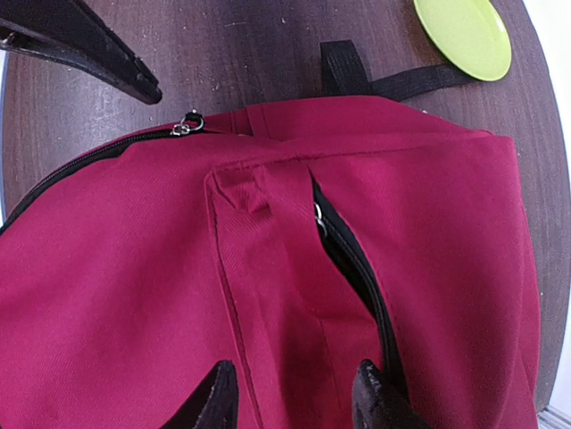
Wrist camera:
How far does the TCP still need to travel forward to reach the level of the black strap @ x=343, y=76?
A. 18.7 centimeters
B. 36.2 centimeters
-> A
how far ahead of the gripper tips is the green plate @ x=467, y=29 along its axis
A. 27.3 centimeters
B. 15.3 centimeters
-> A
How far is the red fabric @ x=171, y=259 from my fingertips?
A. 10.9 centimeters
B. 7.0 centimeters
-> B
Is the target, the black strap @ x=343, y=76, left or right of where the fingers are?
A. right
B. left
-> A
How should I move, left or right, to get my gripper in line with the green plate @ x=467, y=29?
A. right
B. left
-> A
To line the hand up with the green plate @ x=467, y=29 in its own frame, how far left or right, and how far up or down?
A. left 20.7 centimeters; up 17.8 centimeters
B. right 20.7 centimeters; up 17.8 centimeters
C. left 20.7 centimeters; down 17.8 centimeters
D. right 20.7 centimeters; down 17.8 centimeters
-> B
